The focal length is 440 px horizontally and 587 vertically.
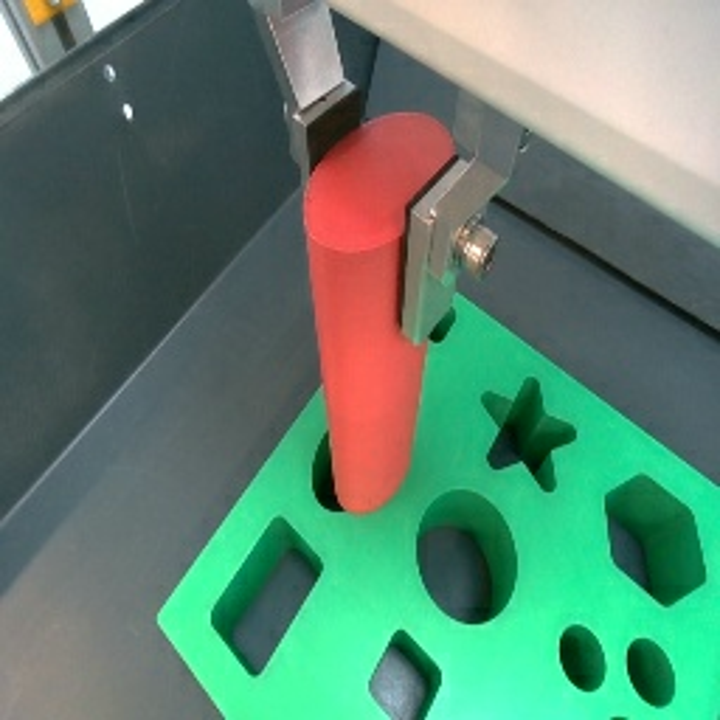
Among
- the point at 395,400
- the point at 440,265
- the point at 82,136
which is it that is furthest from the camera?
the point at 82,136

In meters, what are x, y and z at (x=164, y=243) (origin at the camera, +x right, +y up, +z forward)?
(-0.140, 0.065, 0.326)

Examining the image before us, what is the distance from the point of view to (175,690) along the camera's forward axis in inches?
9.81

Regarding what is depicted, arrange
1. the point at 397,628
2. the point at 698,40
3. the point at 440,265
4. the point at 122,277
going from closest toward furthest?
the point at 698,40
the point at 440,265
the point at 397,628
the point at 122,277

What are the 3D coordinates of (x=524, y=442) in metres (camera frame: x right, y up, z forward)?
(0.117, -0.042, 0.296)

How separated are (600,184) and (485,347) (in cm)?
17.9

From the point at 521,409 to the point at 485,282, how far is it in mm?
106

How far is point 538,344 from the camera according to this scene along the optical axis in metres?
0.35

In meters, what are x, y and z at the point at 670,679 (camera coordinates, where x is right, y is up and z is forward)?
(0.153, -0.115, 0.210)

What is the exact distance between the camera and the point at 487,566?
0.28 m

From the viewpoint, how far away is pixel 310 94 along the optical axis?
12.3cm

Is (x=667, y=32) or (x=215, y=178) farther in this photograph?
(x=215, y=178)

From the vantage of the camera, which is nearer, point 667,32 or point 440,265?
point 667,32

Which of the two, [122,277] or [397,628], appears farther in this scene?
[122,277]

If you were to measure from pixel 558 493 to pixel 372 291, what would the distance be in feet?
0.59

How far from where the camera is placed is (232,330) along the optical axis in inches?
13.88

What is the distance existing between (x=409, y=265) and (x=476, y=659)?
16.6cm

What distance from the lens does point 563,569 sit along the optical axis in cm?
22.7

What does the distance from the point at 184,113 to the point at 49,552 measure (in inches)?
9.42

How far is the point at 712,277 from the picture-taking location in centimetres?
34.0

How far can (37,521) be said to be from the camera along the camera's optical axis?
289 millimetres

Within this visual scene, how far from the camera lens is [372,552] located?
232 mm

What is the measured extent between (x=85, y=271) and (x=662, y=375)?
41.9 centimetres
